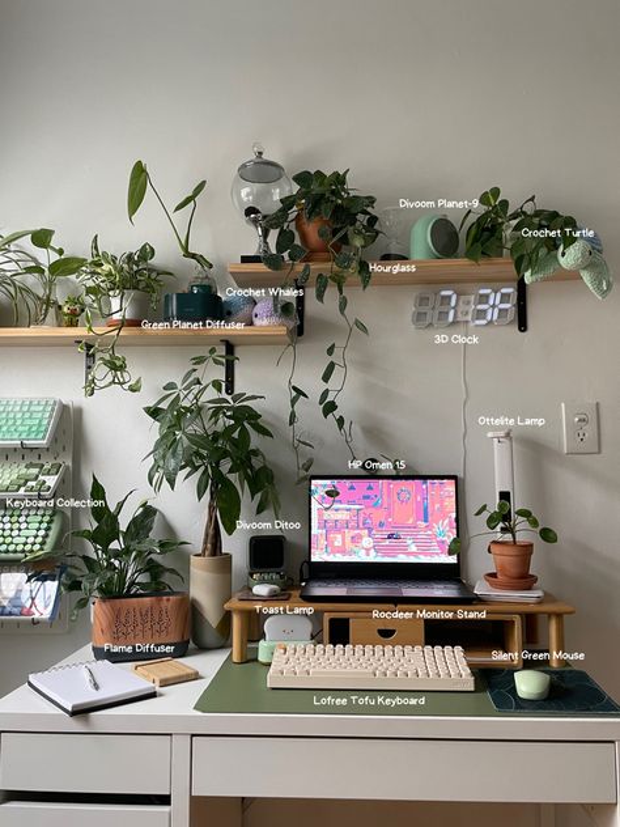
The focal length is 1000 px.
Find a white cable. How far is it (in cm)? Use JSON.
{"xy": [463, 437], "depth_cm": 238.7}
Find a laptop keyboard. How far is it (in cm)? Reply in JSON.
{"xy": [387, 584], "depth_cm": 221.3}
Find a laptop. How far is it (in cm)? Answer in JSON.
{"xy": [383, 539], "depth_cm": 228.3}
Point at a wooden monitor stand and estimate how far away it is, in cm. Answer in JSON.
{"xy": [366, 610], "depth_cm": 208.0}
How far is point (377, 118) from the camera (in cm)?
247.8
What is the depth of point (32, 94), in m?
2.553
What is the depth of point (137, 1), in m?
2.556
